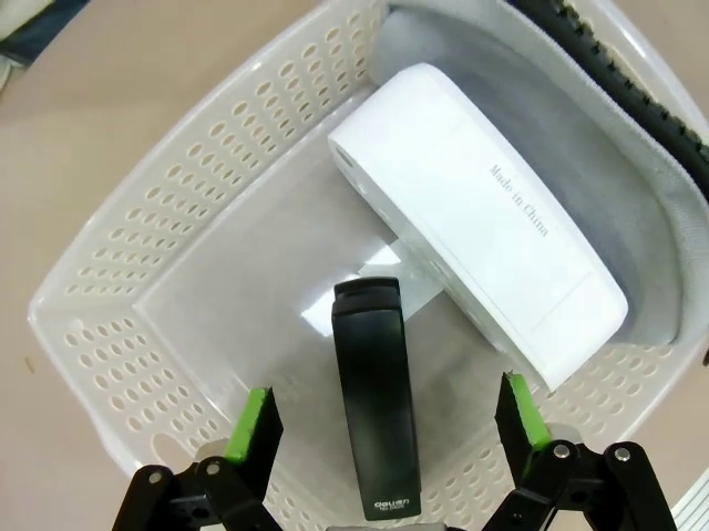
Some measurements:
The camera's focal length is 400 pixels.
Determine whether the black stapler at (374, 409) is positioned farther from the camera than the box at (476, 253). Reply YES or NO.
YES
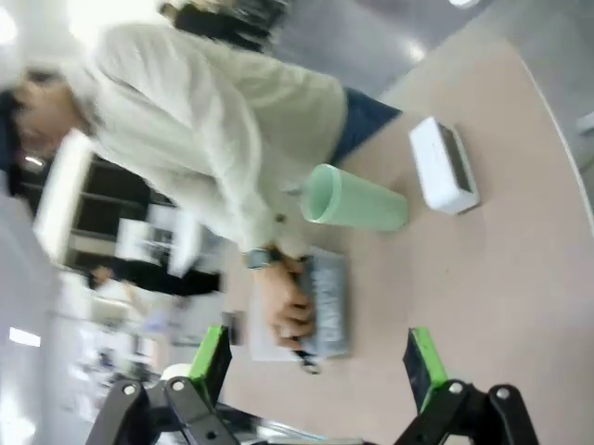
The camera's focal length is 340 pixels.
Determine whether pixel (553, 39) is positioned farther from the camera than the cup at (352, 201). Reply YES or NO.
YES
